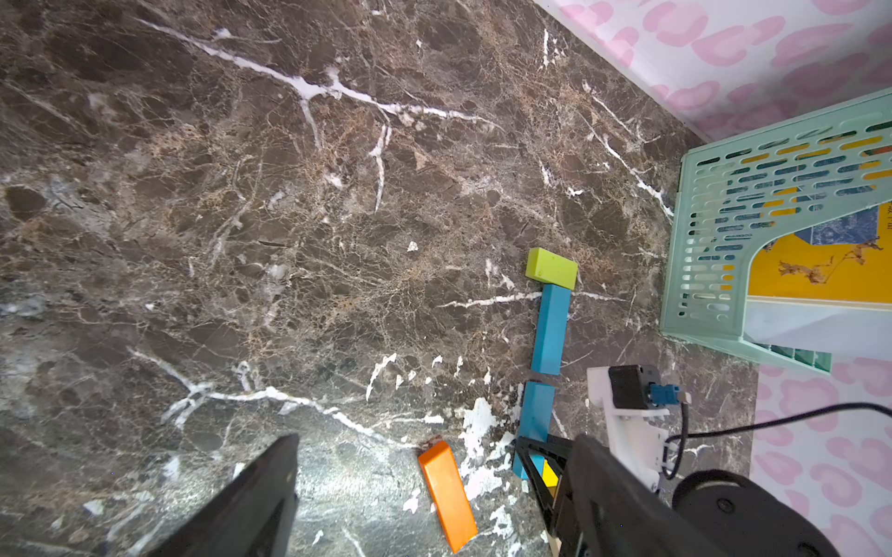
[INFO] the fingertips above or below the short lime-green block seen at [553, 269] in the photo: Below
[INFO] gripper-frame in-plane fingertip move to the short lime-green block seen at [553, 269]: Right 12.7cm / down 5.6cm
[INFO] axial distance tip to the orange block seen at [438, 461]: 12.0cm
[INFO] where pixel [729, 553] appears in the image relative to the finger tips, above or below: Below
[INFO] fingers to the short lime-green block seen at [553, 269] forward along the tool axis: 24.3cm
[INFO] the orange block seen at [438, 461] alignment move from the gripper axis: Right 0.2cm / down 17.7cm
